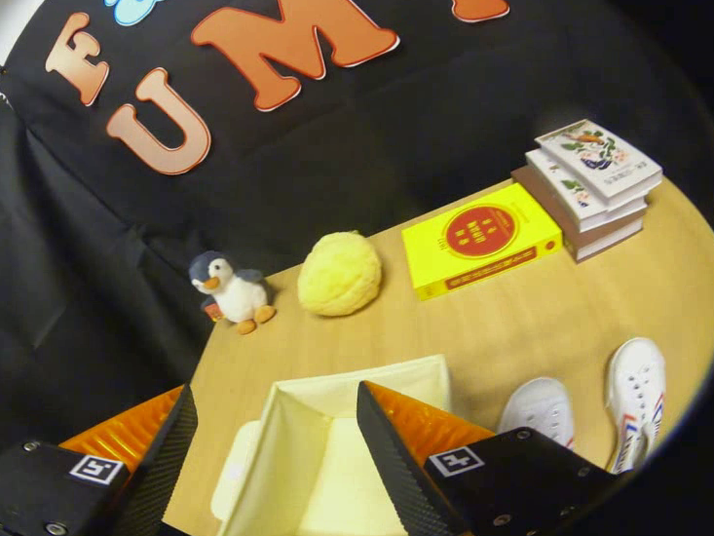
lens-to-point at [541, 313] distance (cm):
40.2
the point at [435, 147] vs the pale wood-grain desk at [514, 325] depth delta (cm):
24.9
